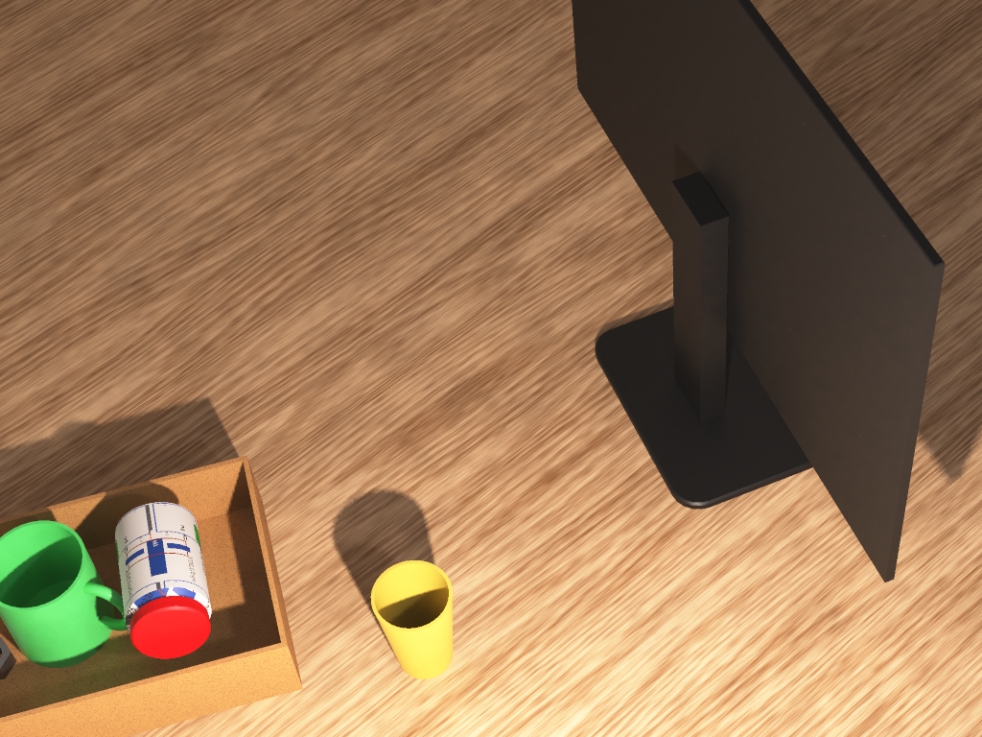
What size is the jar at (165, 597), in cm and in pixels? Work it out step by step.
Real size: about 13.3 cm
Edge pixels: (154, 503), (173, 657)
Size in the image = sqrt((173 - 154)^2 + (657 - 503)^2) = 155 px
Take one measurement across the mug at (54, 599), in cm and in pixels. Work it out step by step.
Real size: about 12.9 cm
Edge pixels: (6, 532), (93, 653)
Size in the image = sqrt((93 - 6)^2 + (653 - 532)^2) = 149 px
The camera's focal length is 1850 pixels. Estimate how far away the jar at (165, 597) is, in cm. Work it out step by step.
Distance from the camera = focal length * real size / size in the image = 1850 * 13.3 / 155 = 158.7 cm
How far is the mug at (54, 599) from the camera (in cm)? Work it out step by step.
Distance from the camera = focal length * real size / size in the image = 1850 * 12.9 / 149 = 160.2 cm
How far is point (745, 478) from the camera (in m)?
1.661
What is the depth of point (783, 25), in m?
2.027
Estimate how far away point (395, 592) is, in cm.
155.0
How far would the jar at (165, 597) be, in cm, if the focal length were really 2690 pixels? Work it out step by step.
Distance from the camera = focal length * real size / size in the image = 2690 * 13.3 / 155 = 230.8 cm
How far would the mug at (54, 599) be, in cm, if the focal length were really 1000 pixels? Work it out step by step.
Distance from the camera = focal length * real size / size in the image = 1000 * 12.9 / 149 = 86.6 cm
